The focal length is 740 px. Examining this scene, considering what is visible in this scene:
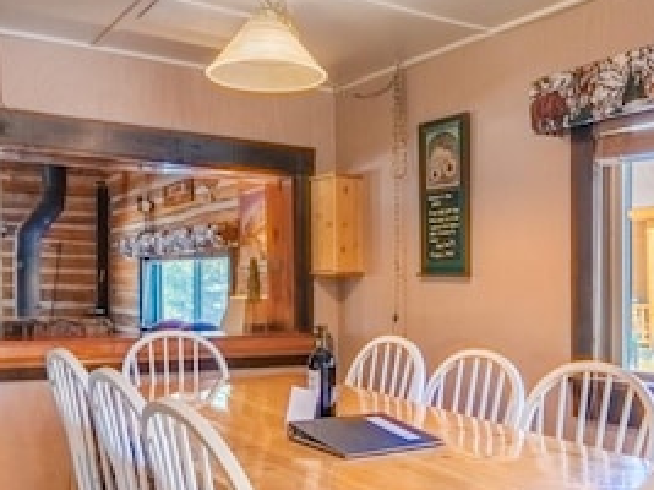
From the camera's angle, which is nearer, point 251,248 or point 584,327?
point 584,327

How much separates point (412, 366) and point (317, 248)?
4.18ft

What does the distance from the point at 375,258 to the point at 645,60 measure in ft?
5.87

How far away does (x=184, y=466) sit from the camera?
139 cm

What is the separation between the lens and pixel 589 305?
8.64ft

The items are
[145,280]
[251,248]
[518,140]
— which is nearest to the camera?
[518,140]

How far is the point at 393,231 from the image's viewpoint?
370 centimetres

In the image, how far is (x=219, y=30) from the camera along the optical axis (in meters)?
3.26

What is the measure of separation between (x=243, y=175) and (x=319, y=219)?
1.57 ft

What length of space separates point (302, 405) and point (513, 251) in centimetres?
123

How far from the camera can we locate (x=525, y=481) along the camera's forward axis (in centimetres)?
151

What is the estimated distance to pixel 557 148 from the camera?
281cm

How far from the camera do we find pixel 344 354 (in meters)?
4.07

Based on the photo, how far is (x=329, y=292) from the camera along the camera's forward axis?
4126 mm

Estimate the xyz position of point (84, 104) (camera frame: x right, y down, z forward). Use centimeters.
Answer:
(-110, -63, 352)

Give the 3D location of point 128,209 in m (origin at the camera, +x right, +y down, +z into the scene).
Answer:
(-1.88, -0.31, 7.25)

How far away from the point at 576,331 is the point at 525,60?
1.11m

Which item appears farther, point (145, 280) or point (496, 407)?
point (145, 280)

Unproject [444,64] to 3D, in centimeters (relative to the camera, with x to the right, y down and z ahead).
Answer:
(54, -80, 341)

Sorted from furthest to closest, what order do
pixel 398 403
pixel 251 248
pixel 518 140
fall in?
pixel 251 248
pixel 518 140
pixel 398 403

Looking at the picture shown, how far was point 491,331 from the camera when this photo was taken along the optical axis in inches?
121

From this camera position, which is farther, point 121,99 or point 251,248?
point 251,248

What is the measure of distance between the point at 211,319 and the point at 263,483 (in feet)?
13.8
